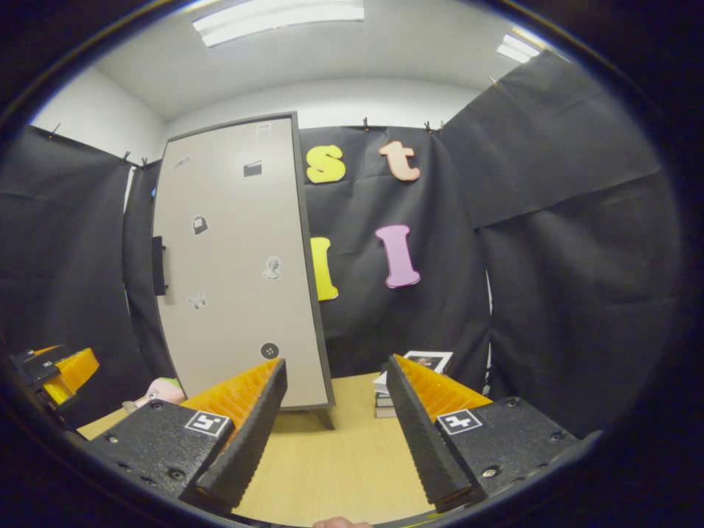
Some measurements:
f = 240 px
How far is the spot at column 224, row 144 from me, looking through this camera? 43 centimeters.
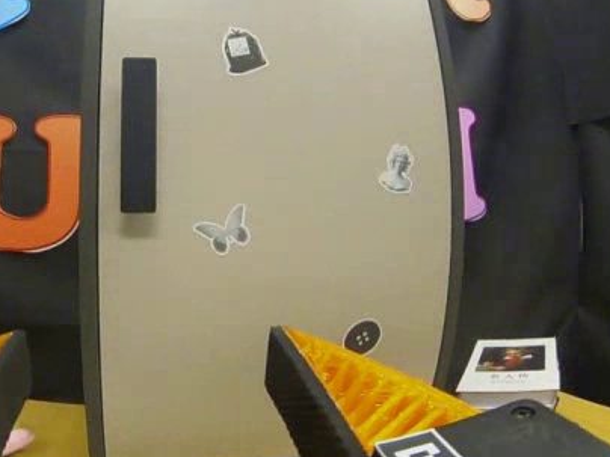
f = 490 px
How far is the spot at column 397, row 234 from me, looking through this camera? 49 centimeters.
